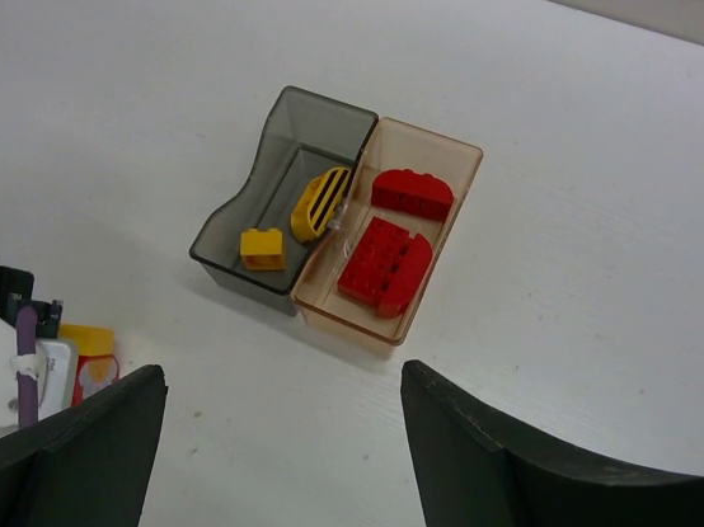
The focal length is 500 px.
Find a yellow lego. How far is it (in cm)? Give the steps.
Location: (262, 246)
Endpoints: (240, 249), (284, 249)
Span in pixels = 284 - 240 = 44 px
Physical span ≈ 3.3 cm
Distance = focal length × physical span / span in pixels = 500 × 3.3 / 44 = 37.5 cm
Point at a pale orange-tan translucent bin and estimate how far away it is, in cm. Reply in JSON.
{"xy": [397, 145], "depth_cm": 38.4}
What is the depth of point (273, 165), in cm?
42.6
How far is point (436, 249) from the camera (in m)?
0.363
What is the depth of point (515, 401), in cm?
36.1
